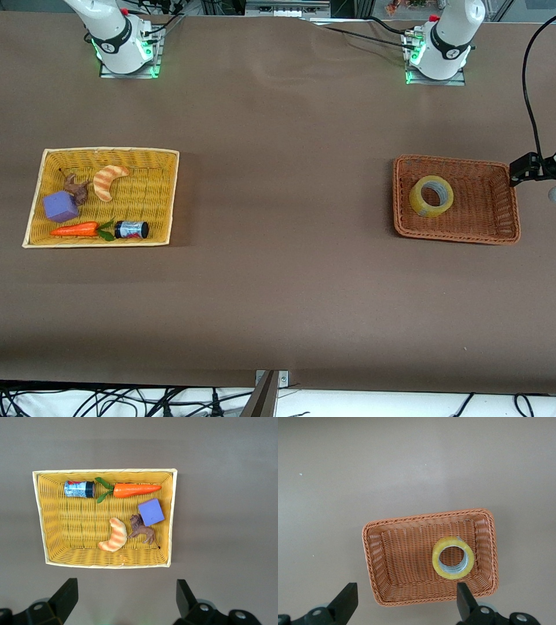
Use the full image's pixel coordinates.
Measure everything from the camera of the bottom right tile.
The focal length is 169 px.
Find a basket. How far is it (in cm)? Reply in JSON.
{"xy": [425, 519], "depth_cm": 43.2}
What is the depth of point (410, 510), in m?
0.489
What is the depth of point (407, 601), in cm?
46.4
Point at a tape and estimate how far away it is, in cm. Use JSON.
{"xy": [453, 557], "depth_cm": 50.4}
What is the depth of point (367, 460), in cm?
47.2
